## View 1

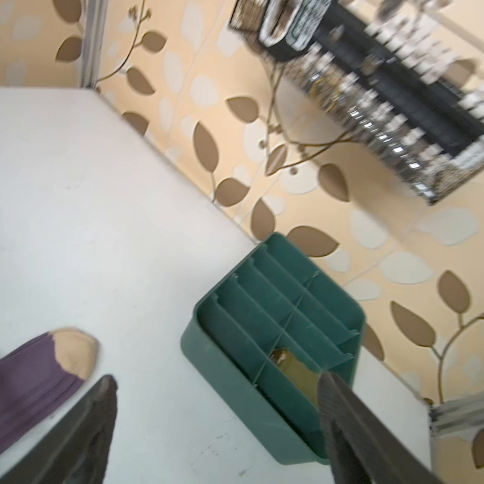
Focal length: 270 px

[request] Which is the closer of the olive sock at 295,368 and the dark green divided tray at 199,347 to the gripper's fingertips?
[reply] The dark green divided tray
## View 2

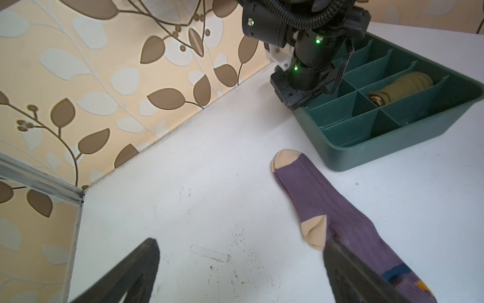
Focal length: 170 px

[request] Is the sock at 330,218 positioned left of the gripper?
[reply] No
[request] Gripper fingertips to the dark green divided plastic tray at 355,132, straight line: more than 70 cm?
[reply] No
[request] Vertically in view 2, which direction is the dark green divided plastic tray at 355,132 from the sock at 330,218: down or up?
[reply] Up
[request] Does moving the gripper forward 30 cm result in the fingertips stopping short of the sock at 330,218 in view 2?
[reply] No
